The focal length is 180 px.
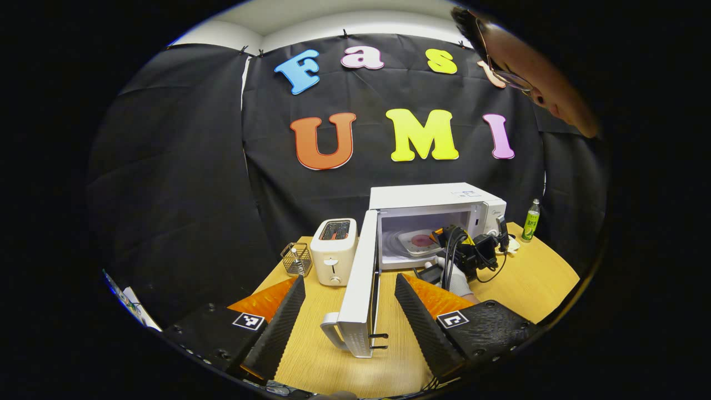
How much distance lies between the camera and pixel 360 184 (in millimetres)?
781

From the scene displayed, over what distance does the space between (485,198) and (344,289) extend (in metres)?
0.501

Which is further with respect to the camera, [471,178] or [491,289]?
[471,178]

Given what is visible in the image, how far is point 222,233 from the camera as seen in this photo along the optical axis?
0.615 metres

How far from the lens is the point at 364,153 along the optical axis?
75.0 centimetres

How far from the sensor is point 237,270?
2.180 feet

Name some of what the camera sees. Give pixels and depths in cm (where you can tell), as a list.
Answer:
- wire basket (294,258)
- white microwave (433,197): 47.0 cm
- wooden table (533,283)
- cream toaster (333,250): 41.8 cm
- small white dish (512,244)
- green bottle (531,221)

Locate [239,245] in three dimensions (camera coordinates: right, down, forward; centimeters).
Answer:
(-53.8, 22.8, 68.5)

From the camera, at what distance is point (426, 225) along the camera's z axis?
2.082ft

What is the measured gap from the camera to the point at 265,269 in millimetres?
806

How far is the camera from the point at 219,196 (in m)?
0.603

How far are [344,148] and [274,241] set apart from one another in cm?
64.7

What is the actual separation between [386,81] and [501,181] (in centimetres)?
82.0

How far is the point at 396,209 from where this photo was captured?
0.417m

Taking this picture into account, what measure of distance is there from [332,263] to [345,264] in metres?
0.037

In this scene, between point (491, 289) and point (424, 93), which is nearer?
point (491, 289)

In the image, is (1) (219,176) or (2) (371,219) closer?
(2) (371,219)

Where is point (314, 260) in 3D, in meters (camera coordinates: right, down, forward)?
(-0.103, 0.171, 0.437)
